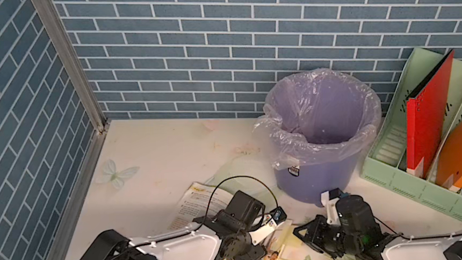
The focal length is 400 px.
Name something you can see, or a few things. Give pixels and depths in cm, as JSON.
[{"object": "green file organizer rack", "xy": [448, 134], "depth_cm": 114.9}, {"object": "clear plastic bin liner", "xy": [311, 114], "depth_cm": 102.3}, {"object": "red folder", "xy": [427, 107], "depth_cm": 90.4}]
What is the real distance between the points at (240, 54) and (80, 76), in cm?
45.4
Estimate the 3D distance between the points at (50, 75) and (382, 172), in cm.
88.5
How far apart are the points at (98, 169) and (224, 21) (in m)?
0.538
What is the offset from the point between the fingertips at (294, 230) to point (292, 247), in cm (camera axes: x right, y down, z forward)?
-0.4, 4.0, -0.3
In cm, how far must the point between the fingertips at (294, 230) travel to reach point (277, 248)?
6.0
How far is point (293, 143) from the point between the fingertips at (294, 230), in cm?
23.7
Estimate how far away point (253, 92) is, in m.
1.185
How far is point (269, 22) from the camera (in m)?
1.007
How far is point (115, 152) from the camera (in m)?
1.163
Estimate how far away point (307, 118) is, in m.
1.017
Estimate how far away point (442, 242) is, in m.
0.580
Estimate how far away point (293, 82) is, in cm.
94.7
